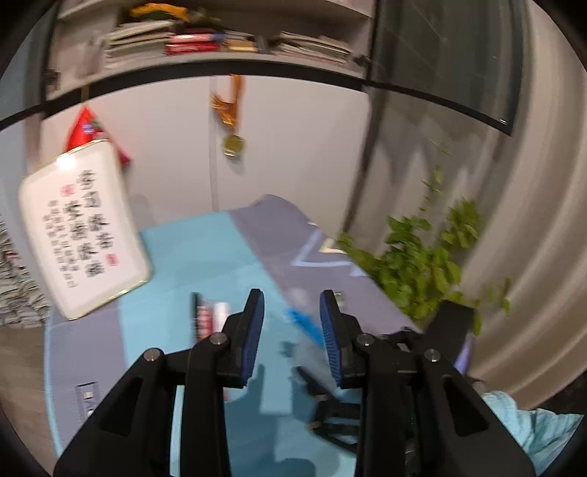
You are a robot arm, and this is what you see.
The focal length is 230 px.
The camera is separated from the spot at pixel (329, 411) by 0.145 metres.
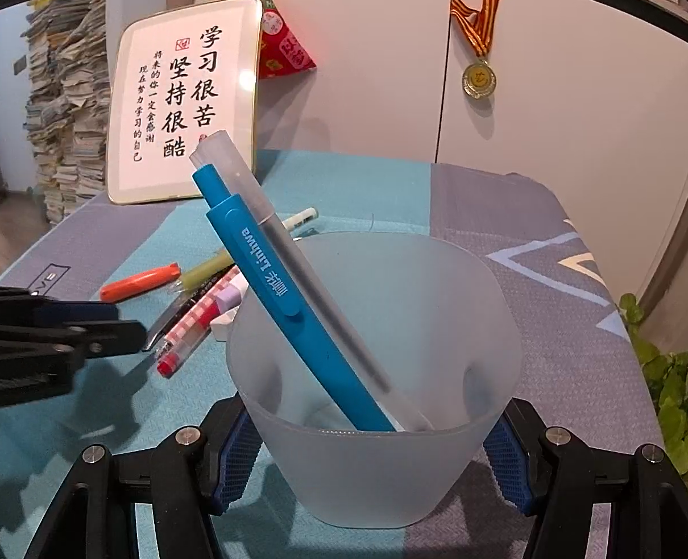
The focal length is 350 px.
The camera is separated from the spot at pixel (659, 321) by 0.592 metres.
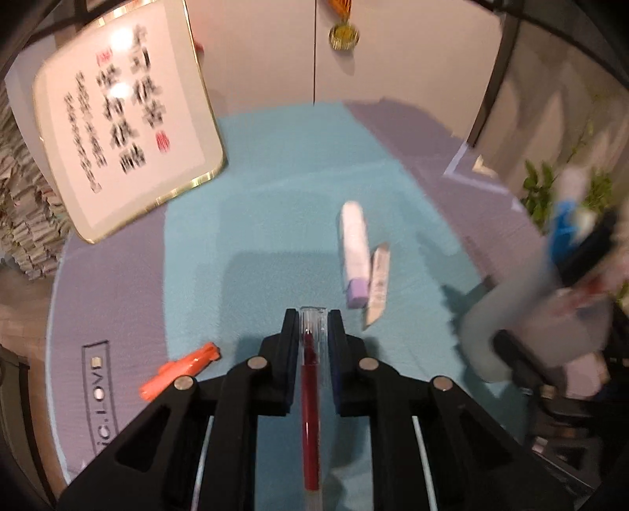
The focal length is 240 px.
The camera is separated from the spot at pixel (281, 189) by 0.219 metres.
